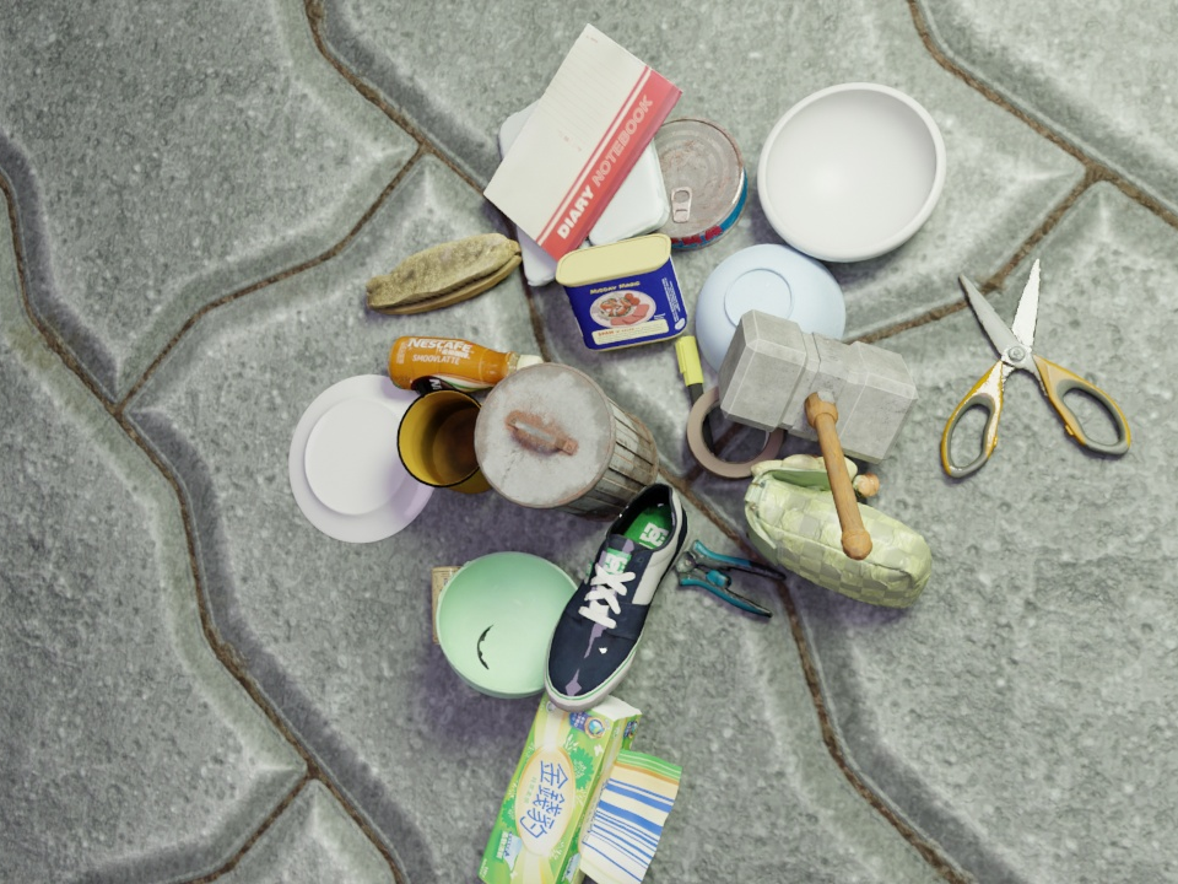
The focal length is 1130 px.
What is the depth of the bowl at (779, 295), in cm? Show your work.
Opposite edges: (694, 322), (838, 283)
Real size ≈ 14.7 cm
Apparent size = √((838 - 694)² + (322 - 283)²) = 149 px
Depth = focal length · real size / apparent size = 1130 · 14.7 / 149 = 111.5 cm
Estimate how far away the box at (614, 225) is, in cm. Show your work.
Opposite edges: (515, 112), (553, 281)
Real size ≈ 18.2 cm
Apparent size = √((553 - 515)² + (281 - 112)²) = 173 px
Depth = focal length · real size / apparent size = 1130 · 18.2 / 173 = 118.9 cm
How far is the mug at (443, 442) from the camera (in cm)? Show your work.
Opposite edges: (440, 381), (440, 488)
Real size ≈ 11.2 cm
Apparent size = 488 - 381 = 107 px
Depth = focal length · real size / apparent size = 1130 · 11.2 / 107 = 118.3 cm
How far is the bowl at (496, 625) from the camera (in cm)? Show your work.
Opposite edges: (525, 552), (479, 691)
Real size ≈ 14.6 cm
Apparent size = √((525 - 479)² + (691 - 552)²) = 146 px
Depth = focal length · real size / apparent size = 1130 · 14.6 / 146 = 113.0 cm
